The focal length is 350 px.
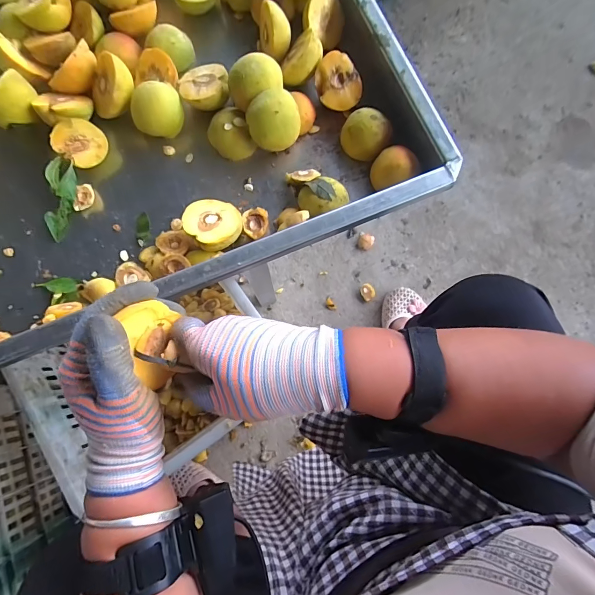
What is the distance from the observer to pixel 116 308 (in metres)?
0.26

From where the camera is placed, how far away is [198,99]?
16.39 inches

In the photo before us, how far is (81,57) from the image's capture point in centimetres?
41.3

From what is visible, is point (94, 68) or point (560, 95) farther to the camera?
point (560, 95)

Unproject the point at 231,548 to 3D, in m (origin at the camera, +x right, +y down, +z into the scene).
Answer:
(-0.054, 0.204, 0.286)

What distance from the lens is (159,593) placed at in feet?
0.82

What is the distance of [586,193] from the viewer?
919 millimetres

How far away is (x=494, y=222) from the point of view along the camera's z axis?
2.960ft

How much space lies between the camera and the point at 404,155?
1.345ft

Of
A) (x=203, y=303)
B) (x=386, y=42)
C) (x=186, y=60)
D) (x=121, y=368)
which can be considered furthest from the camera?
(x=203, y=303)

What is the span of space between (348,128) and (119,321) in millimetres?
345

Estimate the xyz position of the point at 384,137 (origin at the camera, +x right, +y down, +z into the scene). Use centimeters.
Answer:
(10.5, -19.2, 42.3)

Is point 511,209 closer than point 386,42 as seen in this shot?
No

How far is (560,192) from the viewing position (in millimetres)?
918

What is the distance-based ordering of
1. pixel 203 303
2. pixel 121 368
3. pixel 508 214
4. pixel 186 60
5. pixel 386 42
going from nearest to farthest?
pixel 121 368 < pixel 386 42 < pixel 186 60 < pixel 203 303 < pixel 508 214

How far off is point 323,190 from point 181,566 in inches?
14.65

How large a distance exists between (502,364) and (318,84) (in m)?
0.38

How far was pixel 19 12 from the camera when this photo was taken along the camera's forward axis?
0.43 m

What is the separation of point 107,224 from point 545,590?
0.50 meters

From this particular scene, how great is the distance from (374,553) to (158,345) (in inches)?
10.92

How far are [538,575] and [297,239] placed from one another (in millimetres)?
304

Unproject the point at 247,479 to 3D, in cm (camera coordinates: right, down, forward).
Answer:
(-8.9, 32.3, 62.5)

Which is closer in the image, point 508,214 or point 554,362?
point 554,362
